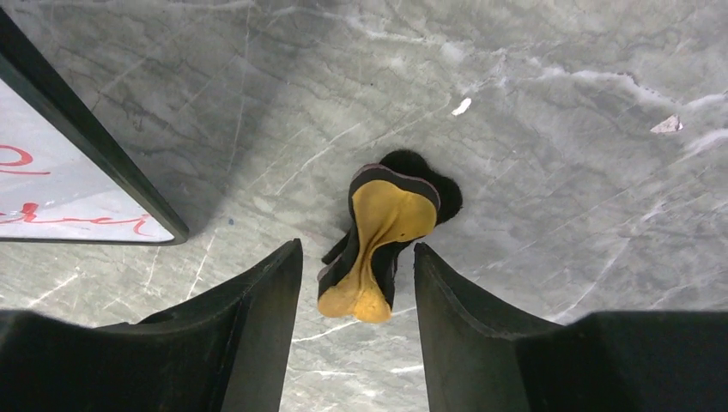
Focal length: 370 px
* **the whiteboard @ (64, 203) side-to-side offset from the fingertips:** Left: 9.7 cm.
